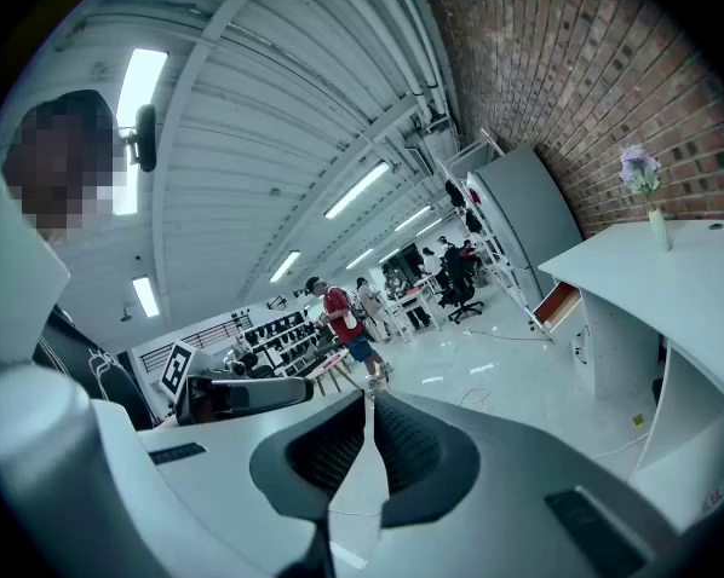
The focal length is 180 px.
closer one (pixel (466, 357), pixel (205, 252)): Pixel (466, 357).
deeper of pixel (251, 406) and pixel (204, 287): Pixel (204, 287).
z offset pixel (297, 226) from pixel (510, 350): 1.56 m.
pixel (314, 178) camera range: 2.43 m.
pixel (205, 252) distance from pixel (251, 406): 3.30 m.
